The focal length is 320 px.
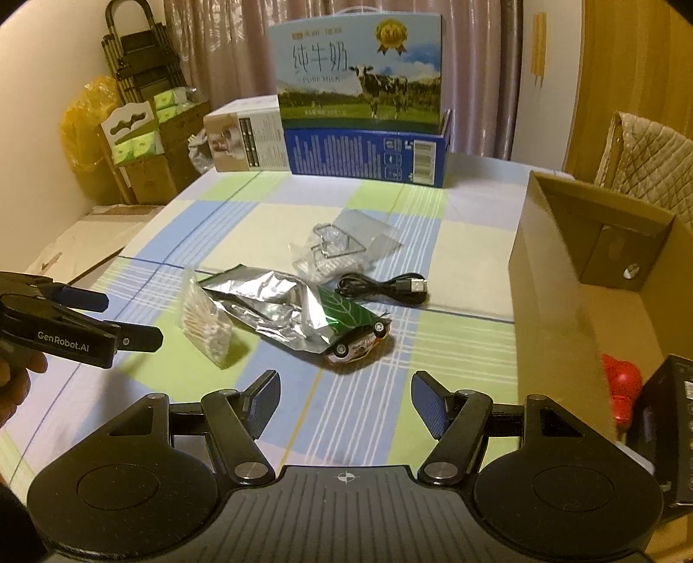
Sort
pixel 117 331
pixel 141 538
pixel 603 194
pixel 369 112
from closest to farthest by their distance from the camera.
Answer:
pixel 141 538, pixel 117 331, pixel 603 194, pixel 369 112

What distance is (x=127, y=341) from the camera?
0.591 ft

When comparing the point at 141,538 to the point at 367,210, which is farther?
the point at 367,210

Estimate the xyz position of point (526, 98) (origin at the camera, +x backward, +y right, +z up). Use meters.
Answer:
(-0.887, 0.667, 0.747)

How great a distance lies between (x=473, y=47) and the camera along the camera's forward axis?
95.5cm

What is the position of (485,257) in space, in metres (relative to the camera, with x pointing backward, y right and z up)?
(-0.371, 0.171, 0.054)

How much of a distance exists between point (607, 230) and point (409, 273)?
0.237m

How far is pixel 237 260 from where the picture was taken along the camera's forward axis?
40.4 cm

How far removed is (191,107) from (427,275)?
1294 millimetres

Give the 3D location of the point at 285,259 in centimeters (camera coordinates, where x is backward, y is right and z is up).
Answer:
(-39.7, -7.5, 5.1)

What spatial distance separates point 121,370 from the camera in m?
0.287

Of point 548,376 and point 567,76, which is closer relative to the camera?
point 548,376

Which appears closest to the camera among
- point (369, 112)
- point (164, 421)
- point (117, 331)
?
point (164, 421)

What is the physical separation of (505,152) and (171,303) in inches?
56.76

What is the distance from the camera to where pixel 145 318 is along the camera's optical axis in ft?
1.120

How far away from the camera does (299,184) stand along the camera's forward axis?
537mm

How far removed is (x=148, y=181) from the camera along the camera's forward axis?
42.43 inches

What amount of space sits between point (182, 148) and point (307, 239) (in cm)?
105.6

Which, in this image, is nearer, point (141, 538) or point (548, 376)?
point (141, 538)

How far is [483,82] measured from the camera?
1.039 m

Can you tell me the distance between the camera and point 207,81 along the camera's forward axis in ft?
4.693

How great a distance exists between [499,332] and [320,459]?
20.4 cm

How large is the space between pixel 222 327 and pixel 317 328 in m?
0.086
